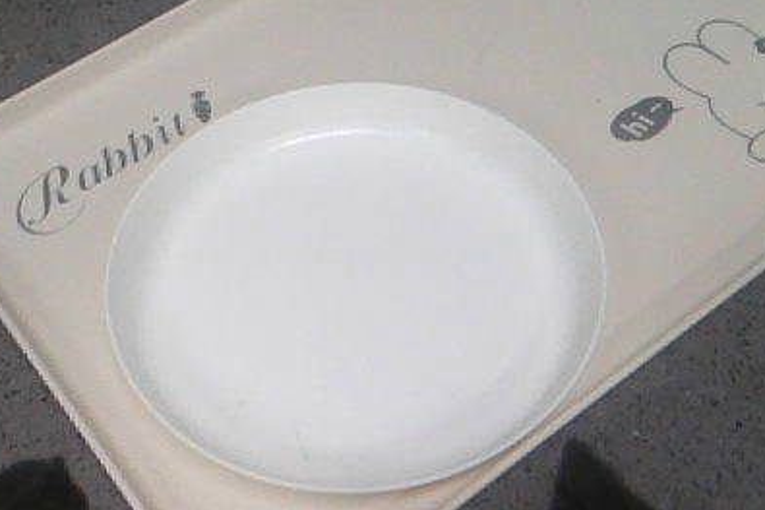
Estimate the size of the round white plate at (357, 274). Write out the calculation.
Real span ≈ 18.1 cm
Edge pixels: (107, 287), (603, 287)
Span in the image = 603 - 107 = 496 px
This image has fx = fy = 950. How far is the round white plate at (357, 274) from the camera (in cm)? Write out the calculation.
Depth = focal length * real span / span in the image = 950 * 18.1 / 496 = 34.7 cm
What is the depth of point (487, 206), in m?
0.38
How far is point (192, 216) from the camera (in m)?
0.38
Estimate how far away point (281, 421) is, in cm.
33.7
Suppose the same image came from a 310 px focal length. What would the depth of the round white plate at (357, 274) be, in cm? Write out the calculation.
Depth = focal length * real span / span in the image = 310 * 18.1 / 496 = 11.3 cm
